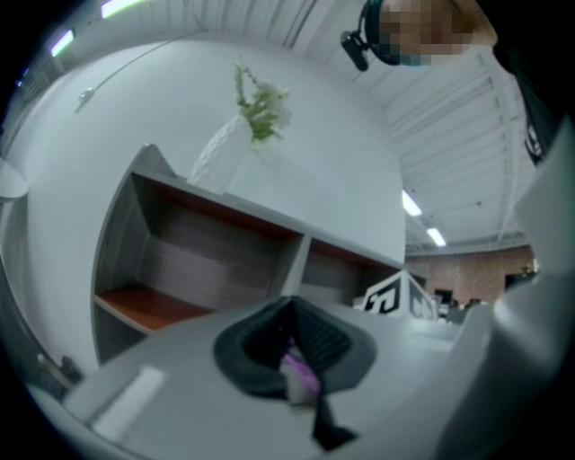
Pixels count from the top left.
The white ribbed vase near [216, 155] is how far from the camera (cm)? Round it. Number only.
19

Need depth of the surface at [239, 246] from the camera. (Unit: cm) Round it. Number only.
30

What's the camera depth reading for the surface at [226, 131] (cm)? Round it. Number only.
20

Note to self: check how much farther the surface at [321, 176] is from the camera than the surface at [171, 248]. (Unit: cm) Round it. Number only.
18

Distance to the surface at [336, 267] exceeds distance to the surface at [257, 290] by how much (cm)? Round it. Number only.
9

